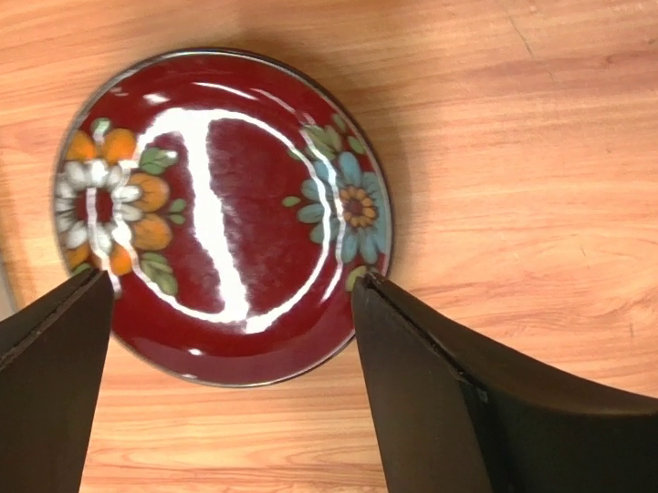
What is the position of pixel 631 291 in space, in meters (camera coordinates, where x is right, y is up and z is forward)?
(0.124, -0.018, 0.268)

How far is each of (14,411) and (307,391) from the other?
0.751 ft

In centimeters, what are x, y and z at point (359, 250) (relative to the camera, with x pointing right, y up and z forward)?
(1.2, -0.1, 25.7)

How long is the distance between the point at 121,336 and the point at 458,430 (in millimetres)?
231

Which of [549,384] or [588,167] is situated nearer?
[549,384]

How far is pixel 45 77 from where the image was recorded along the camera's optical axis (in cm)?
26.2

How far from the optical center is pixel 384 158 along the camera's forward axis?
260 millimetres

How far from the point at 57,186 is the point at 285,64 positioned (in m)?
0.122

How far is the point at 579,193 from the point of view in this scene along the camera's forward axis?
0.845 ft

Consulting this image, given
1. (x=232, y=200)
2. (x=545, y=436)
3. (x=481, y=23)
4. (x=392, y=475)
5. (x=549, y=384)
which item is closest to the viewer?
(x=545, y=436)

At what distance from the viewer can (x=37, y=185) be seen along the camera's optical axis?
0.923 ft

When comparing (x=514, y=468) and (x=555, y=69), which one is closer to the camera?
(x=514, y=468)

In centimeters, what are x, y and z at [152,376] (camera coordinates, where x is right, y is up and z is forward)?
(-9.5, -7.1, 31.1)

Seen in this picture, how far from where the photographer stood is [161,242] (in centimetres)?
26.7

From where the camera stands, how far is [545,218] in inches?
10.31

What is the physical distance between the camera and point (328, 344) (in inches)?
10.62

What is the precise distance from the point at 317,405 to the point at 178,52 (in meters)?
0.184

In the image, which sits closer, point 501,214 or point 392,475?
point 392,475

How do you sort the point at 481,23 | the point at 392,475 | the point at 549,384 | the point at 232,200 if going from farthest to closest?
the point at 232,200 → the point at 481,23 → the point at 392,475 → the point at 549,384

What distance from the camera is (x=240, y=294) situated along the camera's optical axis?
0.889 feet

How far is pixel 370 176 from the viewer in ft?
0.808

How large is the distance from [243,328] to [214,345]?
17mm

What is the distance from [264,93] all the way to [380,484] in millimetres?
206
